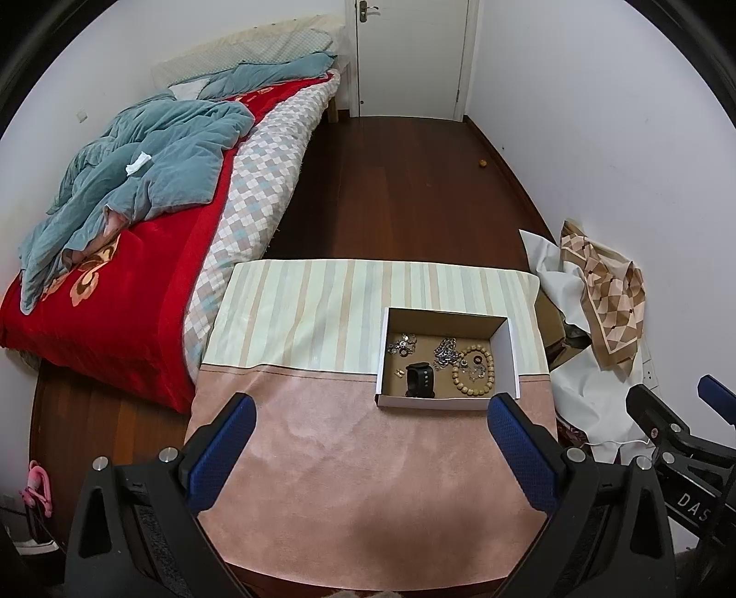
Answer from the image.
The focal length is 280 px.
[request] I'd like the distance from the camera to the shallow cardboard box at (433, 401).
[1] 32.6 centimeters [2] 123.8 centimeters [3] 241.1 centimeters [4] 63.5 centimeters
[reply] 1
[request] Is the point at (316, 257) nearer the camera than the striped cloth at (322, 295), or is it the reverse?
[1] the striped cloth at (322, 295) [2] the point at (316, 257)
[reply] 1
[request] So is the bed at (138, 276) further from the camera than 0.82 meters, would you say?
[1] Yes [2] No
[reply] 2
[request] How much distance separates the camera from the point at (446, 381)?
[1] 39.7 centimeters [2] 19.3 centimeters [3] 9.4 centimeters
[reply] 1
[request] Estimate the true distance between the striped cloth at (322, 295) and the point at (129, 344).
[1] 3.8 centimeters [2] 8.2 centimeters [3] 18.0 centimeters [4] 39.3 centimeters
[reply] 4
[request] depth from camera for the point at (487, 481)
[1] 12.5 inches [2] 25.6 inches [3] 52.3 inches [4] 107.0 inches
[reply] 1
